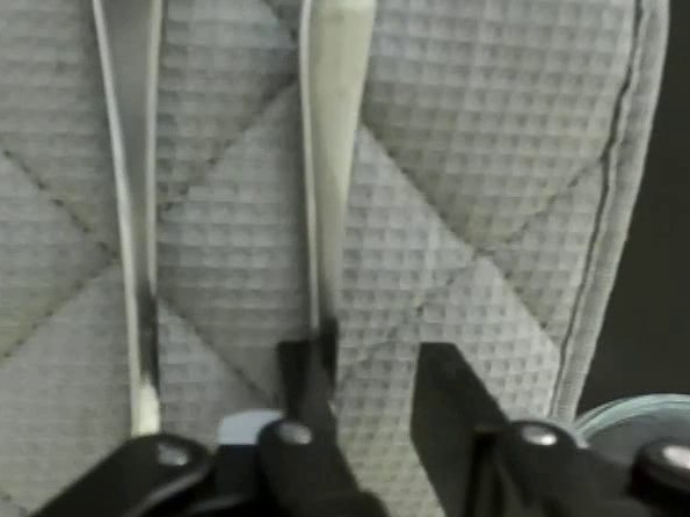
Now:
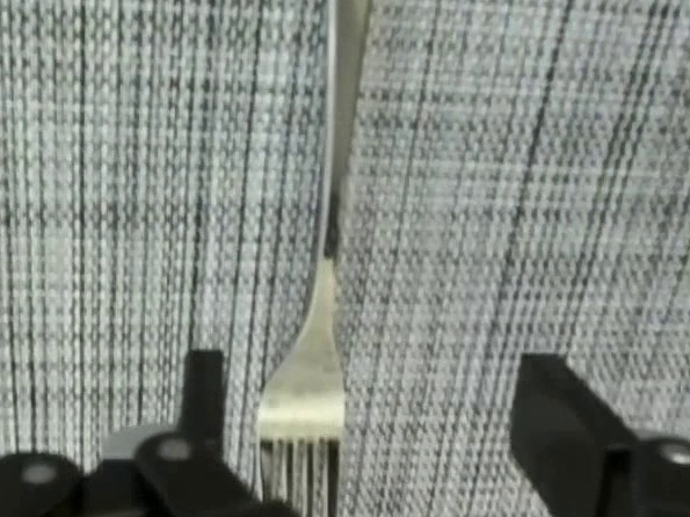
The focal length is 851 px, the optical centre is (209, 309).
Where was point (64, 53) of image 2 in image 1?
out of view
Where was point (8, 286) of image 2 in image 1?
out of view
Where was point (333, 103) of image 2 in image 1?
out of view
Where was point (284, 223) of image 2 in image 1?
out of view
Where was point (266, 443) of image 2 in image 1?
out of view
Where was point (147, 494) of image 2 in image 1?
on the gripper
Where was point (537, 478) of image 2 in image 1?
on the gripper
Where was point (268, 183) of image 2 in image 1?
out of view
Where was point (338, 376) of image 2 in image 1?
out of view
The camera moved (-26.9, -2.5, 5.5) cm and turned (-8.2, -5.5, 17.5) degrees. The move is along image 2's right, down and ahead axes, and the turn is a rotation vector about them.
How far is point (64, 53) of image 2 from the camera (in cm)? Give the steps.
Same point in image 1: out of view, so can't triangulate
Depth by eye ≈ 17.1 cm
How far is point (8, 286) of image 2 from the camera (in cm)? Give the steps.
Same point in image 1: out of view, so can't triangulate
Depth by eye ≈ 19.1 cm
